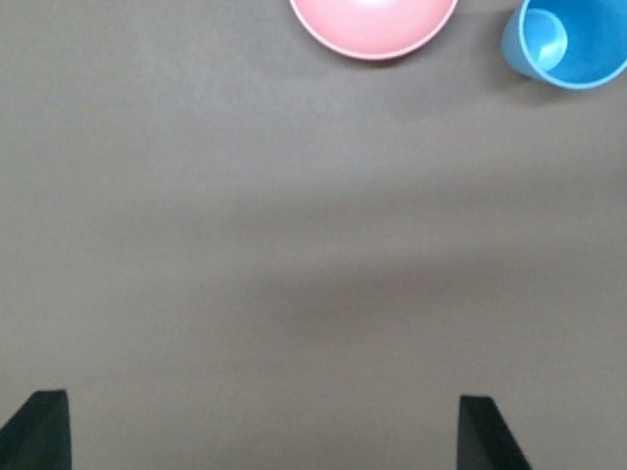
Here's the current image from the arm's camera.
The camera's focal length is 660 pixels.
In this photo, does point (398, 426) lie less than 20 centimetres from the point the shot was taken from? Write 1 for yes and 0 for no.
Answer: 0
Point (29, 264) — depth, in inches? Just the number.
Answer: 23.1
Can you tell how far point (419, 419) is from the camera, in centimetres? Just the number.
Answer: 59.8
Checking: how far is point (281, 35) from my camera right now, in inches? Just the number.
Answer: 21.4
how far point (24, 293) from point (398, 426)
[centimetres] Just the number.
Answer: 35.1
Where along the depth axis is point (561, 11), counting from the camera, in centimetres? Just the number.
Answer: 51.6
